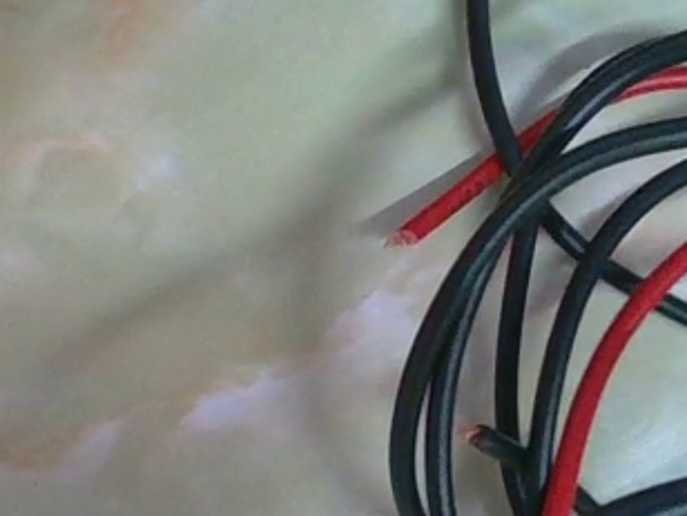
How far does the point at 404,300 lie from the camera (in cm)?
12.4

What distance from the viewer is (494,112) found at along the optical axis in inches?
4.91

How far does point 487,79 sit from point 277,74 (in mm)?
29

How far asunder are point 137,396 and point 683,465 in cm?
7.8

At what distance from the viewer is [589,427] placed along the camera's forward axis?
0.364 ft

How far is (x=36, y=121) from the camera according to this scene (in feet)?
0.41

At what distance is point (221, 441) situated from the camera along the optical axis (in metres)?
0.12

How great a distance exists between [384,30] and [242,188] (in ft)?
0.10

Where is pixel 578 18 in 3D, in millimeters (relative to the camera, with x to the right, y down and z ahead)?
(34, -34, 131)

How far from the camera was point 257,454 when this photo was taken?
0.12 m

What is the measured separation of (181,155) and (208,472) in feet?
0.14

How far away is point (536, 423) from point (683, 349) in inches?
1.10

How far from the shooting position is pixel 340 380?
0.12 meters

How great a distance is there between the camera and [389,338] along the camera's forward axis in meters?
0.12

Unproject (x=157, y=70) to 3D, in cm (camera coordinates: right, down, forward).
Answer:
(-2.6, -2.6, 12.6)

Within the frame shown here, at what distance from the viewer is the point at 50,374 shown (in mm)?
120

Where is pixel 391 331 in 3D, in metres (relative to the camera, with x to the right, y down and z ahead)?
(0.007, 0.010, 0.123)

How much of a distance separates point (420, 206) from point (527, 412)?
0.03 m
